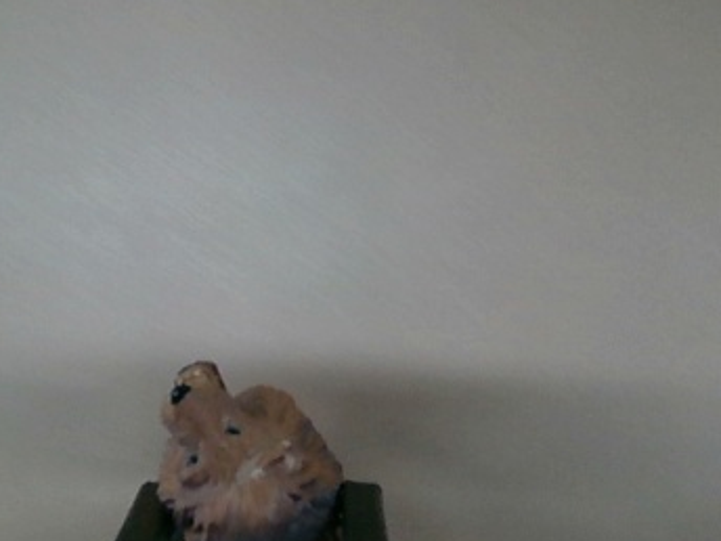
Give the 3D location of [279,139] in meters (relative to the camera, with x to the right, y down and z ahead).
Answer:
(-0.025, -0.041, 0.249)

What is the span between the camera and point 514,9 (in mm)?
255

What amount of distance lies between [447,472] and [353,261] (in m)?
0.070

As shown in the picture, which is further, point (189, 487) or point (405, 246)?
point (405, 246)

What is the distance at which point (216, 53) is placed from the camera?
0.811 ft

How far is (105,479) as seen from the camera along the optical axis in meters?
0.243

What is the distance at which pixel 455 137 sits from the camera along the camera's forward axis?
9.96 inches

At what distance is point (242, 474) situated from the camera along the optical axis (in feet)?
0.464

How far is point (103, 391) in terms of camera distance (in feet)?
0.797

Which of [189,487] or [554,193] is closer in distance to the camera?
[189,487]

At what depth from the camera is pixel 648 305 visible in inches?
10.12

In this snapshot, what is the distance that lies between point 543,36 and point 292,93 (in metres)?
0.081

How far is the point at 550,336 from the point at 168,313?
117mm

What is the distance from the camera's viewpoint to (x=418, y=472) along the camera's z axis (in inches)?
9.86

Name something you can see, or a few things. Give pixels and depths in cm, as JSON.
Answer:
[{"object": "lion statue", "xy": [248, 521], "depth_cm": 13.9}]

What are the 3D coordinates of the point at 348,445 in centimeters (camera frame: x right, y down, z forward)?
(-0.4, 5.3, 24.9)

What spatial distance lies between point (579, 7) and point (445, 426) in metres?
0.138
